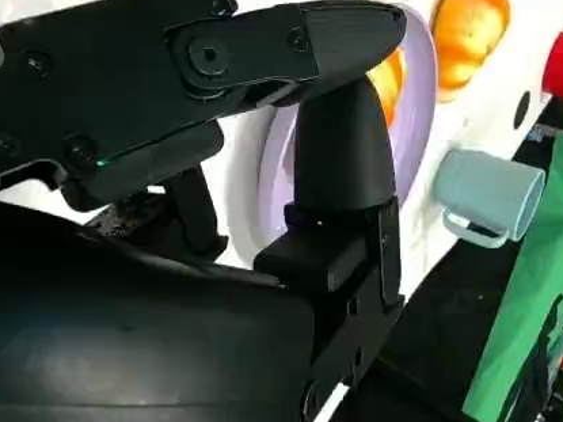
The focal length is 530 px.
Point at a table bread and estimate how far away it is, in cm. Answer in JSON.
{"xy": [471, 19], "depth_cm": 41.5}
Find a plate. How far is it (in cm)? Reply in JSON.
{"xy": [274, 155], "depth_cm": 28.5}
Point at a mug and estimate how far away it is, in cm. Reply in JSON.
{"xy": [491, 198], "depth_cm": 52.6}
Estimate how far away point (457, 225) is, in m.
0.536
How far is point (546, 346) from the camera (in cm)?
115.5
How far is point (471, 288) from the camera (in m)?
0.957
